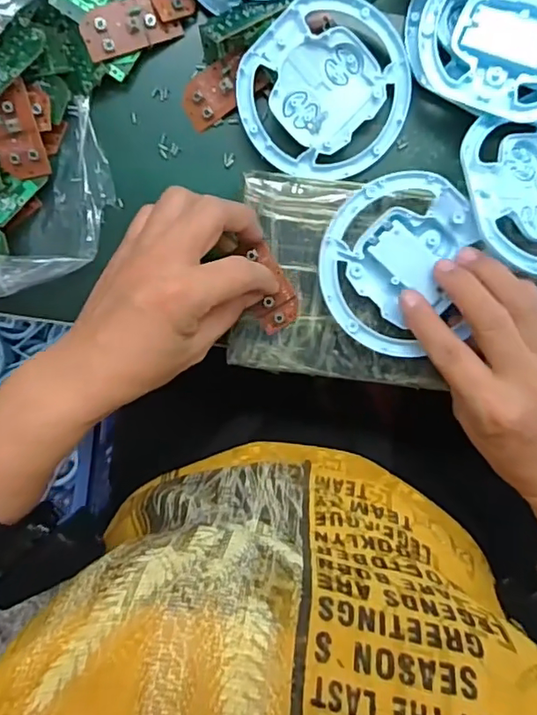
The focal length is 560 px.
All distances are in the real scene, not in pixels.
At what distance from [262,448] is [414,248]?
187 millimetres

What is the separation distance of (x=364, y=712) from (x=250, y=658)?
1.82 inches

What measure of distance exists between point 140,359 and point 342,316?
0.12 metres

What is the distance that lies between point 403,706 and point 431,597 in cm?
5.7

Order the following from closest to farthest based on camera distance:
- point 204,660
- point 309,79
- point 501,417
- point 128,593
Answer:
1. point 204,660
2. point 128,593
3. point 501,417
4. point 309,79

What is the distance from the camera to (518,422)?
0.30 metres

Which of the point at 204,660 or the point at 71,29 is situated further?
the point at 71,29

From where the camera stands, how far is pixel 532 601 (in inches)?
14.18

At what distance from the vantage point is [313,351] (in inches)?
14.18

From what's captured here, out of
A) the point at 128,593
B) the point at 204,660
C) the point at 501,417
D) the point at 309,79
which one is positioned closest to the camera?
the point at 204,660

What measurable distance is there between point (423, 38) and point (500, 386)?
211 mm

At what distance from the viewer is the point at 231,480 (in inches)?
14.79

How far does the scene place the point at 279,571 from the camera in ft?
0.85

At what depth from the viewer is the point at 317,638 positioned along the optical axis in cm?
23.4

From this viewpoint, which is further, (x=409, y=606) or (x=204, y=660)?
(x=409, y=606)

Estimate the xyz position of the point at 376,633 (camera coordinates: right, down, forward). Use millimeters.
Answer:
(45, 114, 239)

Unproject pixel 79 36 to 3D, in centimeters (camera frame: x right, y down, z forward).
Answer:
(-11.8, -20.0, 34.2)

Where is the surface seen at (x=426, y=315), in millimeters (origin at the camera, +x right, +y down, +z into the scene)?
(89, -24, 316)

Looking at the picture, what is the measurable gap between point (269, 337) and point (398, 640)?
0.19 meters

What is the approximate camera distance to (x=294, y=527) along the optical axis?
322 millimetres

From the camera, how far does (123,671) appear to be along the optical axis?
0.22 meters

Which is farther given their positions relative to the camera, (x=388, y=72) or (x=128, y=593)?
(x=388, y=72)

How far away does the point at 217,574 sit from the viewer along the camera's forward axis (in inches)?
9.77
